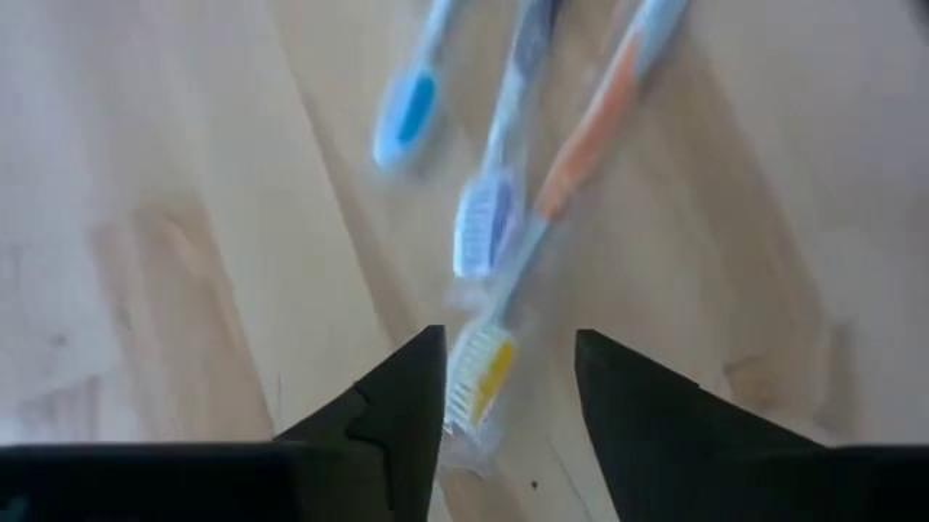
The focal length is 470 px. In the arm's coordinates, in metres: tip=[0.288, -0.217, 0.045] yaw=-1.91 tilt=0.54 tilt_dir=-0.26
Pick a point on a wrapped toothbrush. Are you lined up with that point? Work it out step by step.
Wrapped toothbrush: at (479, 380)
Spot straight below the gripper: (507, 350)
Offset right in the image ≈ -0.009 m
Offset up in the image ≈ -0.010 m
Image right, in the arm's axes = (cos(yaw), sin(yaw)) = (cos(-1.91), sin(-1.91)) = (-0.333, -0.943)
Image up, in the arm's axes = (-sin(yaw), cos(yaw)) = (0.943, -0.333)
Move = offset right × image right + offset up × image up = -0.009 × (-0.333, -0.943) + (-0.010) × (0.943, -0.333) = (-0.006, 0.012) m
Target = tip + move = (0.288, -0.217) + (-0.006, 0.012) = (0.282, -0.205) m
Length of the move = √((-0.006)² + 0.012²) = 0.013 m
Lined up (within 0.02 m)? 0.013 < 0.02, so yes
